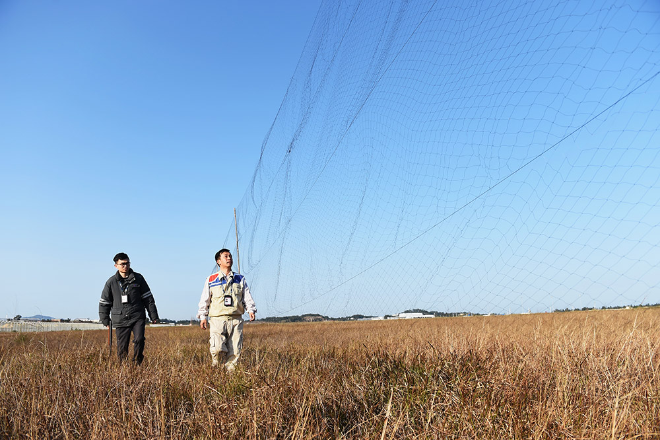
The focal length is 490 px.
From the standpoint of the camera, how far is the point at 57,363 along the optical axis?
5.32 meters

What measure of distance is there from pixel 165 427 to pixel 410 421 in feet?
4.71

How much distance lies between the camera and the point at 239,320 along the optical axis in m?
6.89

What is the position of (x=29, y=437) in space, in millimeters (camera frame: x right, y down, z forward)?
(-1752, 1263, 2869)

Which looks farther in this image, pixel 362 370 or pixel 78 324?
pixel 78 324

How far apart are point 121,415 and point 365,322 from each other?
1186 inches

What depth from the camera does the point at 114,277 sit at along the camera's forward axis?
759 centimetres

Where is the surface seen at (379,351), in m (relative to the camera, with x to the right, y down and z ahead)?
(0.57, 1.52, 5.68)

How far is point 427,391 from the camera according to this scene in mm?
3363

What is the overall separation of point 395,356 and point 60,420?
9.96 ft

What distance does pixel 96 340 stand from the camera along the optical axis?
15.4m

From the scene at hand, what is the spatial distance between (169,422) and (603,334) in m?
5.15

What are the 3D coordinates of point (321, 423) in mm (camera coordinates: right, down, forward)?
(-50, 1240, 3008)

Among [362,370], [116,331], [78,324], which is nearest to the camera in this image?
[362,370]

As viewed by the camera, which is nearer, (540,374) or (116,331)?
(540,374)

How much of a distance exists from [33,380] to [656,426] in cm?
451

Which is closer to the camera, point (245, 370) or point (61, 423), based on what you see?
point (61, 423)

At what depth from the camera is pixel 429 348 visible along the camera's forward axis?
5.00 meters

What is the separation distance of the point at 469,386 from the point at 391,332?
24.1 feet

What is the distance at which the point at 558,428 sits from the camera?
270cm

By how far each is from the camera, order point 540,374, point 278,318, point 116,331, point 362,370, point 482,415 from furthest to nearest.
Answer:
1. point 278,318
2. point 116,331
3. point 362,370
4. point 540,374
5. point 482,415

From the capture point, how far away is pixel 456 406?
9.91ft

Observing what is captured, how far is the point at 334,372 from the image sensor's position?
14.1 feet
